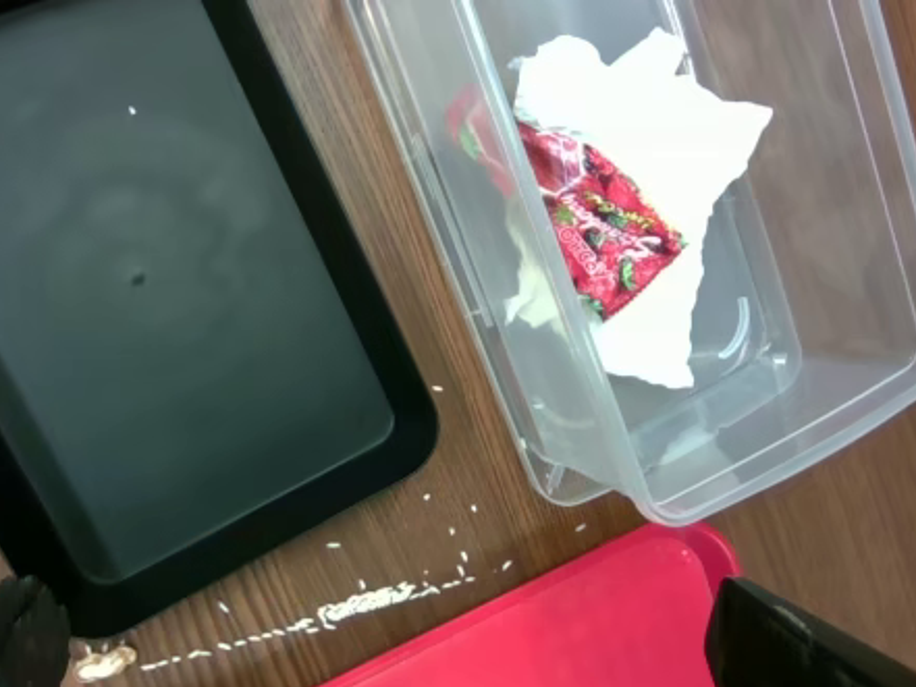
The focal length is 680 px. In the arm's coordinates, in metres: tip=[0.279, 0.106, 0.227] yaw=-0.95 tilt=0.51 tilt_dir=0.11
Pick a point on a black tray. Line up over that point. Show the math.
Black tray: pixel (171, 393)
Where the gripper would land: (252, 437)
Error right in the image ~ -0.038 m
Error up in the image ~ 0.021 m
Image right, in the arm's axes = (cos(yaw), sin(yaw)) = (cos(-0.95), sin(-0.95)) = (0.582, -0.813)
Image up, in the arm's axes = (-sin(yaw), cos(yaw)) = (0.813, 0.582)
Move = error right * image right + error up * image up = -0.038 * (0.582, -0.813) + 0.021 * (0.813, 0.582) = (-0.005, 0.043) m
Goal = tip + move = (0.279, 0.106) + (-0.005, 0.043) = (0.274, 0.149) m
Distance to move = sqrt((-0.005)**2 + 0.043**2) = 0.043 m
Already lined up (within 0.02 m)? 0.043 >= 0.02, so no
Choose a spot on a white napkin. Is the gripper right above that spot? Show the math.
White napkin: pixel (632, 106)
Where the gripper would land: (252, 437)
Error right in the image ~ 0.181 m
Error up in the image ~ 0.165 m
Image right, in the arm's axes = (cos(yaw), sin(yaw)) = (cos(-0.95), sin(-0.95)) = (0.582, -0.813)
Image up, in the arm's axes = (-sin(yaw), cos(yaw)) = (0.813, 0.582)
Move = error right * image right + error up * image up = 0.181 * (0.582, -0.813) + 0.165 * (0.813, 0.582) = (0.239, -0.051) m
Goal = tip + move = (0.279, 0.106) + (0.239, -0.051) = (0.518, 0.055) m
Distance to move = sqrt(0.239**2 + (-0.051)**2) = 0.244 m
Lined up (within 0.02 m)? 0.244 >= 0.02, so no
